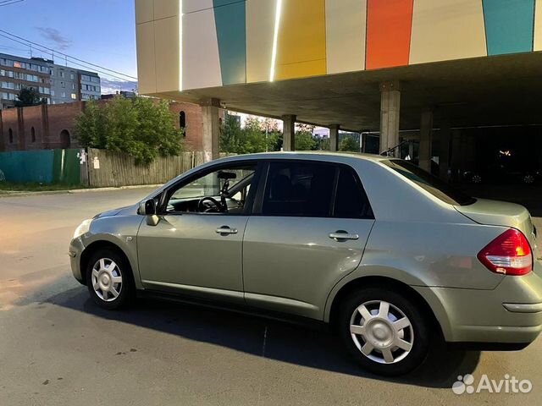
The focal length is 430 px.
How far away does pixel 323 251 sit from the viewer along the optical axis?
11.5 ft

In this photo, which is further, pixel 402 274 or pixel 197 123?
pixel 197 123

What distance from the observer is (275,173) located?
3979 mm

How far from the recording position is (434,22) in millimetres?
9969

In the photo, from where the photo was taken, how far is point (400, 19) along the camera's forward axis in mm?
10398

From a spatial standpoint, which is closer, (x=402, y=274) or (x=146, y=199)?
(x=402, y=274)

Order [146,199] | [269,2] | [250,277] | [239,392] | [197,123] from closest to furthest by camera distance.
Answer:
[239,392]
[250,277]
[146,199]
[269,2]
[197,123]

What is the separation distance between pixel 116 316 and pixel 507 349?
12.2 feet

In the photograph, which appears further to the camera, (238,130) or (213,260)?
(238,130)

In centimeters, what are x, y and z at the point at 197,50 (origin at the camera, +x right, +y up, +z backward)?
(-232, 483, -1362)

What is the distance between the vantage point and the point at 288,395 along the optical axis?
123 inches

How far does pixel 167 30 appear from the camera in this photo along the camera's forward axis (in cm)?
1394

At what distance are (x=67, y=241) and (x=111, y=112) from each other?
21.9 metres

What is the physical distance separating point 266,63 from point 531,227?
10.2m

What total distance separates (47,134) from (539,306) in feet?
180

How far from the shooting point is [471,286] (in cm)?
305

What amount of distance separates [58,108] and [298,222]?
169 feet

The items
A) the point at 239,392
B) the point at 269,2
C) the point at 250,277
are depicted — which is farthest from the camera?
the point at 269,2

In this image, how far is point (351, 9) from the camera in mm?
10938

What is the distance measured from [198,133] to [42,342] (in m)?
43.5

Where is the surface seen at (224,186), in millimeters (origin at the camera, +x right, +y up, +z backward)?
(-568, 203, -5305)

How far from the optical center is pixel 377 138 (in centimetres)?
3897

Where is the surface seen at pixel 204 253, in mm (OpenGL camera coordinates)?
(-632, -479, -4098)
